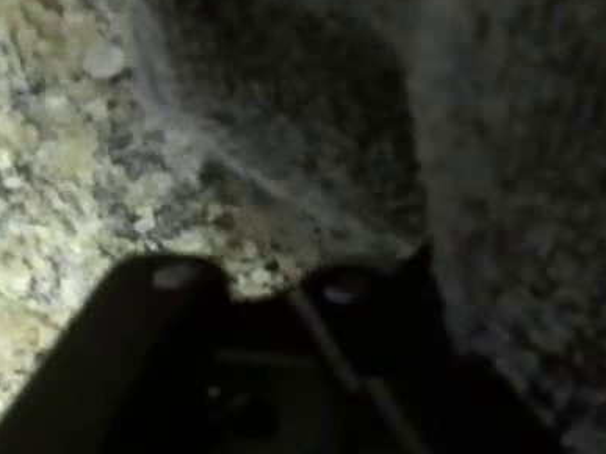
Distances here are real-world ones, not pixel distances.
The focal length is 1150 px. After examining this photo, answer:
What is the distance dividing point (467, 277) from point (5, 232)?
19.4 cm

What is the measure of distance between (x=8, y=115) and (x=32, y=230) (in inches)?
1.47

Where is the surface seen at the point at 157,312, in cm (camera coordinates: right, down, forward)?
(-1.4, 0.8, 11.7)

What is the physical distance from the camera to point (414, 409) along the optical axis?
0.10m

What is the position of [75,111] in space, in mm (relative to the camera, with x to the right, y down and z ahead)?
(-52, -27, 268)

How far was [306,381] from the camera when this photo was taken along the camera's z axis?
0.11 meters

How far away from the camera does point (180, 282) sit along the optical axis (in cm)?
12.3

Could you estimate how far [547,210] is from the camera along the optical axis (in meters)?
0.12

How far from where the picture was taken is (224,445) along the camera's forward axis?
0.10 metres

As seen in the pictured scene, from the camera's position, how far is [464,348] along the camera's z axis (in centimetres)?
11.2

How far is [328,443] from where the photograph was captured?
4.75 inches

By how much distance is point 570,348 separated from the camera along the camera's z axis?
116 millimetres

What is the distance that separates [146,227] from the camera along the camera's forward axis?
296 mm

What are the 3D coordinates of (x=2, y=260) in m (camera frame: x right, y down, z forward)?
(-0.076, 0.008, 0.302)

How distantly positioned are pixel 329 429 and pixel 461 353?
0.054 feet
